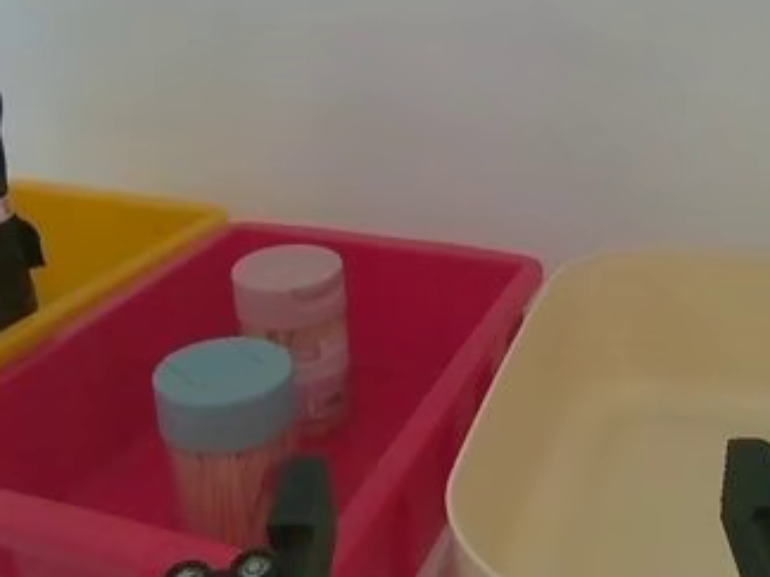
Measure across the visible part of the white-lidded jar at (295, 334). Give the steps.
True size ≈ 8.5 cm
Edge pixels: (284, 245), (307, 428)
Apparent size = √((307 - 284)² + (428 - 245)²) = 184 px
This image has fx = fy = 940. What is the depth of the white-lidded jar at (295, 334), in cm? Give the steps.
Distance from the camera = focal length × true size / apparent size = 940 × 8.5 / 184 = 43.4 cm
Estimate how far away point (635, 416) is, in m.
0.456
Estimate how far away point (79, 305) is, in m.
0.416
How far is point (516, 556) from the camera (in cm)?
37.0
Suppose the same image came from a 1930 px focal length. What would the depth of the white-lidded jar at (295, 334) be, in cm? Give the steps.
Distance from the camera = focal length × true size / apparent size = 1930 × 8.5 / 184 = 89.2 cm
